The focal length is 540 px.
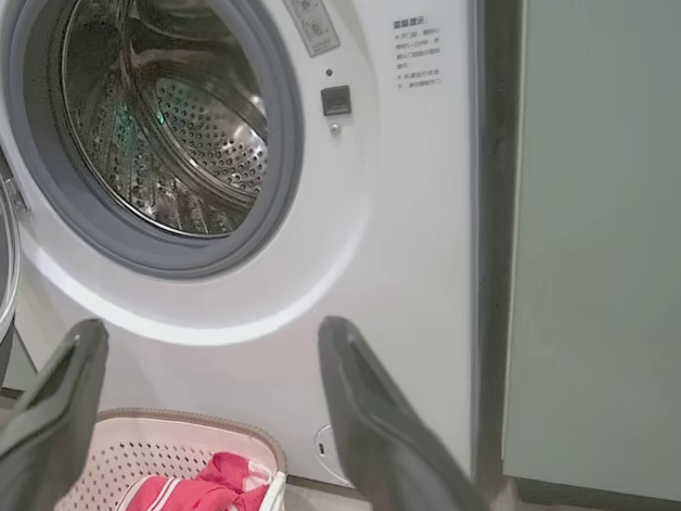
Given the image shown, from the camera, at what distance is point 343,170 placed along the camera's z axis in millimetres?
494

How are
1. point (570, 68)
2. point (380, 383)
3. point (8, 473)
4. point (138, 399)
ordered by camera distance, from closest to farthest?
point (8, 473) → point (380, 383) → point (570, 68) → point (138, 399)

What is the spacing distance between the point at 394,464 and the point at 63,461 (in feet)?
0.167

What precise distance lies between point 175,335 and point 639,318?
1.519 feet

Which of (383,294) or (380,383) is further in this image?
(383,294)

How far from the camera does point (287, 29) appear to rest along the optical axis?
449 millimetres

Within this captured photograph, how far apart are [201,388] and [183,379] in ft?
0.085

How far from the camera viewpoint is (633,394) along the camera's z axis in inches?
20.90

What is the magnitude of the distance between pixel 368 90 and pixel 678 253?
0.870 ft

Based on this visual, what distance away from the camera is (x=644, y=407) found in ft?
1.755

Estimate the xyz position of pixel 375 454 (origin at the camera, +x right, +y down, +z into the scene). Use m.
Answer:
(0.005, 0.029, 0.079)

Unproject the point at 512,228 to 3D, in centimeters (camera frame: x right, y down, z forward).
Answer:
(13.9, -2.1, 48.9)

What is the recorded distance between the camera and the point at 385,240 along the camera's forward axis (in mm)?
496

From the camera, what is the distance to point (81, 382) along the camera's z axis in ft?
0.273

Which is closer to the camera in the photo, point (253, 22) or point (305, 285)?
point (253, 22)

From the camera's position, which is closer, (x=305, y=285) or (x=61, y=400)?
(x=61, y=400)

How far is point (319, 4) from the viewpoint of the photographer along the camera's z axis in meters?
0.434

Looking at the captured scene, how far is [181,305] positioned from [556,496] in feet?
1.574

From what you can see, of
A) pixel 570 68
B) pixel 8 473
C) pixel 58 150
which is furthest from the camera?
pixel 58 150

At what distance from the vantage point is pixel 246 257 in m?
0.571

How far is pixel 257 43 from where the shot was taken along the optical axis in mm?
453

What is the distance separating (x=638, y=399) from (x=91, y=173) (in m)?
0.638

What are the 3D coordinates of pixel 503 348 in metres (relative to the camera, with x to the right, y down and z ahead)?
(0.160, 0.095, 0.580)
